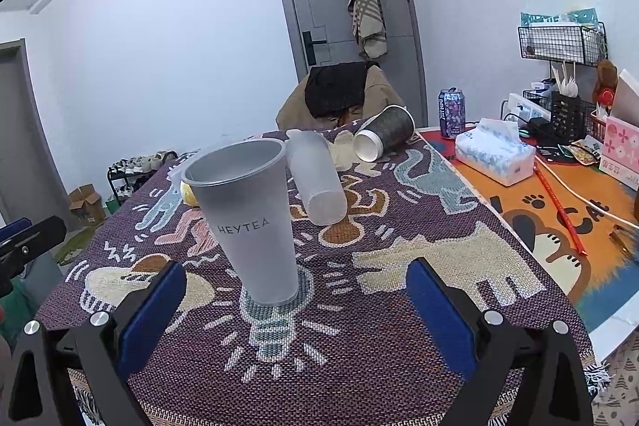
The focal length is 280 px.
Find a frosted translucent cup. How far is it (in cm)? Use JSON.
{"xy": [238, 183], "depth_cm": 18.6}
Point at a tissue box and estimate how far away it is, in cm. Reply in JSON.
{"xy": [492, 149], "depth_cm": 37.6}
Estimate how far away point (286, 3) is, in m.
1.587
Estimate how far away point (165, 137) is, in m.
2.022
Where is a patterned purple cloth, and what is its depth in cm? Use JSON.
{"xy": [341, 368], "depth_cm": 18.3}
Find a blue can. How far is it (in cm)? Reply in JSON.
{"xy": [452, 108], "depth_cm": 53.7}
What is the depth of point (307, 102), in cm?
119.4
